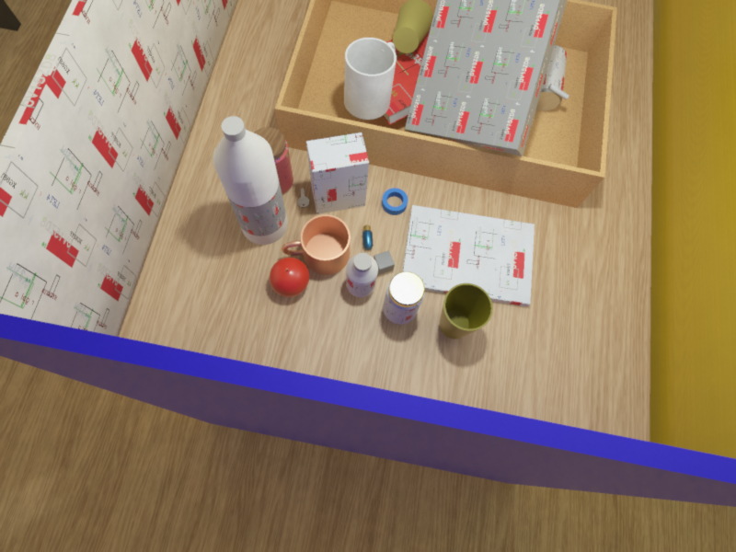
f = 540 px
Distance to pixel [323, 73] exceeds distance to the cup at pixel [465, 310] by how much? Reply in plain English. 0.178 m behind.
From pixel [42, 313], how far is the book at pixel [471, 253]? Reply in plain English. About 0.721 m apart.
is the mug at pixel [323, 245] further away than 2 m from cam
(yes/no) no
Of pixel [556, 433] and the book at pixel [471, 253], which sits deeper in the scene? Reply in plain English. It would be the book at pixel [471, 253].
Depth order question: does pixel [42, 313] come after pixel [287, 133] going away from the camera? (yes/no) no
Distance of pixel [572, 142] from camera < 0.6 m? (yes/no) no
Pixel [317, 544] is less than 0.71 m from camera, true? (yes/no) no
depth from camera for pixel [431, 120]
Reply in plain English. Estimated at 0.962 m.
